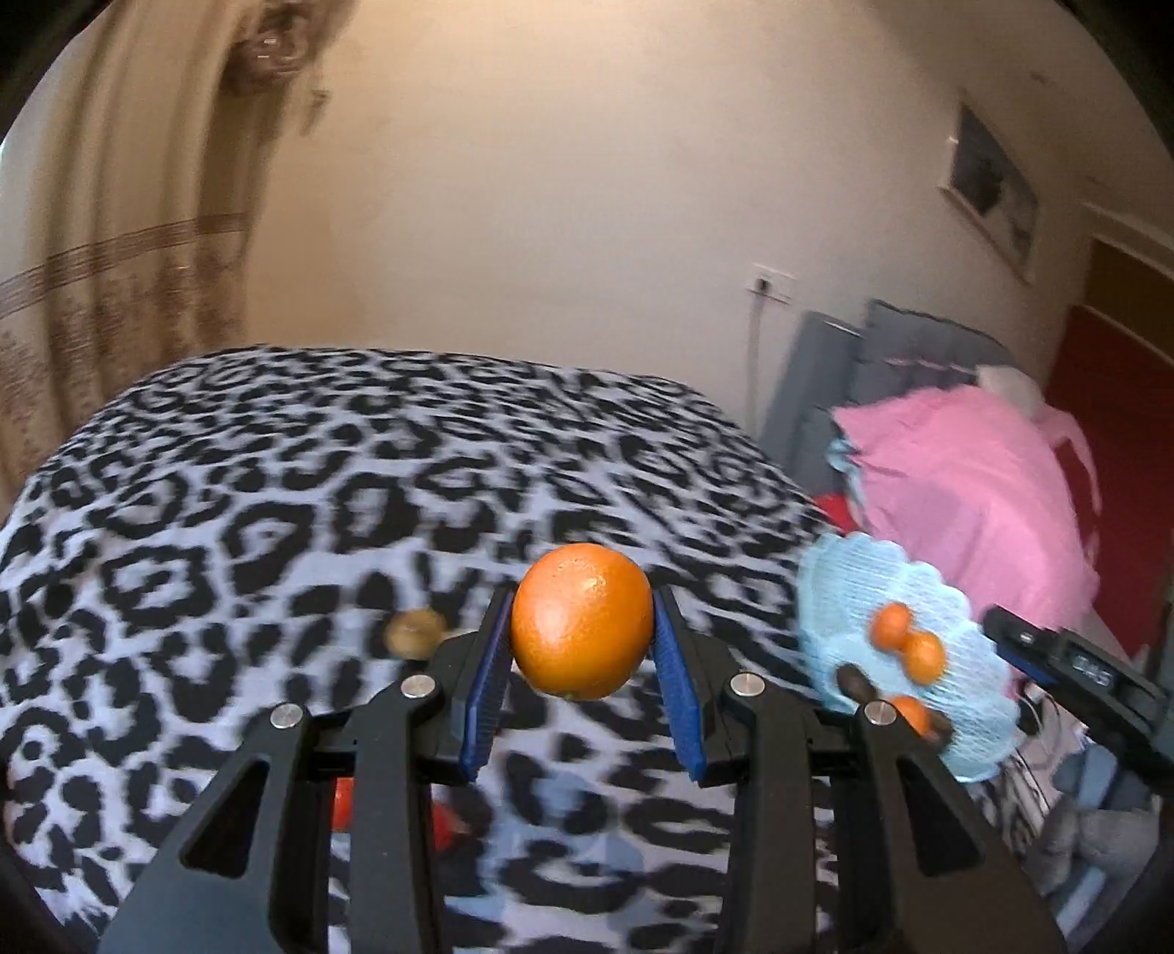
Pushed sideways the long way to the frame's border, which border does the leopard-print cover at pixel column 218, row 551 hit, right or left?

right

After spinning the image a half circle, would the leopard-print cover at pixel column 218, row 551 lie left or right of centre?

right

